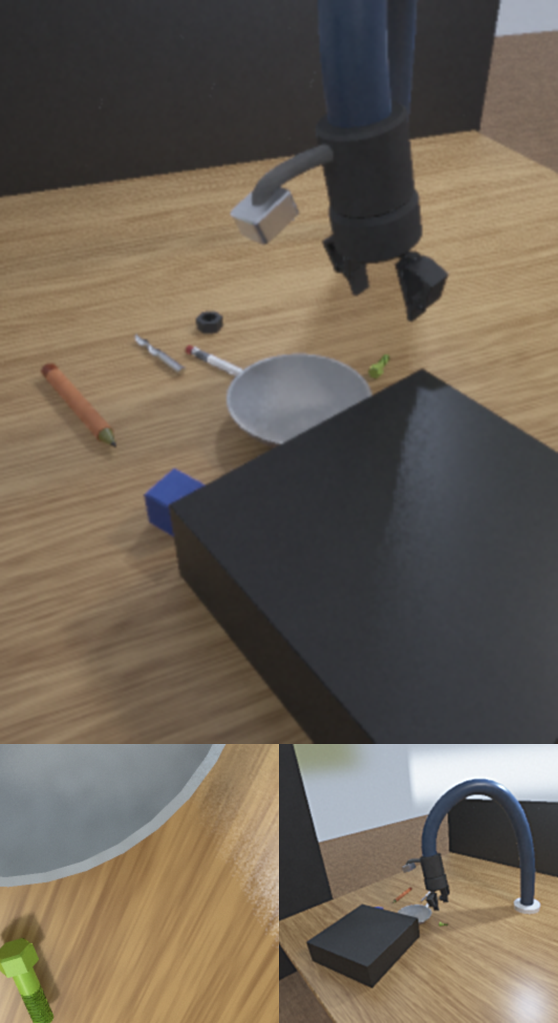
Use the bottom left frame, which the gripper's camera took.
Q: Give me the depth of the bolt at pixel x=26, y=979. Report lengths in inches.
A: 8.1
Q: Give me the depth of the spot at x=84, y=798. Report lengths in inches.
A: 7.0
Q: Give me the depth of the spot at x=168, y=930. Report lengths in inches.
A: 8.4
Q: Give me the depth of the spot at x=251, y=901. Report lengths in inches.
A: 8.4
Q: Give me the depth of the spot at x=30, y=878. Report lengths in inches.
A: 6.6
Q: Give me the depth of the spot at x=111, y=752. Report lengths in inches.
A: 7.0
